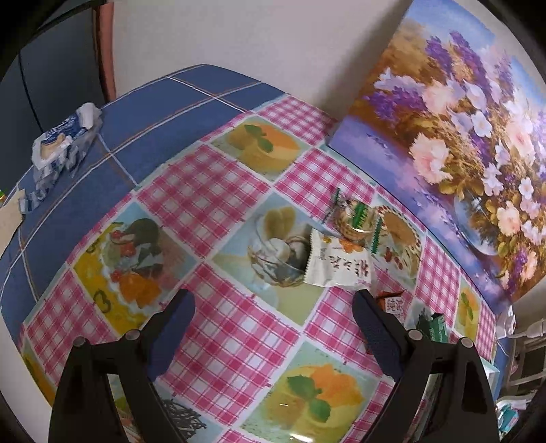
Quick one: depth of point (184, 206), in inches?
Somewhere near 8.7 in.

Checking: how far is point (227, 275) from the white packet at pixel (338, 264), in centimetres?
It's about 11.4 cm.

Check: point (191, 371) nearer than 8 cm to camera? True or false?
false

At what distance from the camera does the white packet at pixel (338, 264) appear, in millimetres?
210 mm or so.

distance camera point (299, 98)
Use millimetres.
Approximately 390 mm.

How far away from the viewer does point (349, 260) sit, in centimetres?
Looks like 21.3 cm.

